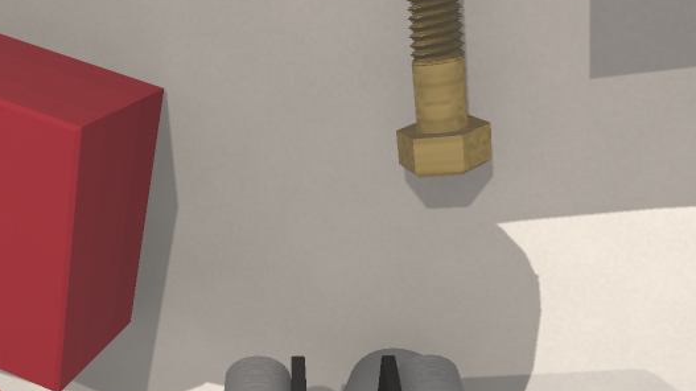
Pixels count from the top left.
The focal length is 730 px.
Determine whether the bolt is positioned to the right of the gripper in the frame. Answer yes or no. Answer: Yes.
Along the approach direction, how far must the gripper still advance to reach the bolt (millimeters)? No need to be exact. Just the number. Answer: 19
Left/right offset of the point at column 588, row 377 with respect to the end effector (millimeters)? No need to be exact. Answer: right: 46
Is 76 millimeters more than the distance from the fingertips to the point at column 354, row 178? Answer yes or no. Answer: Yes.
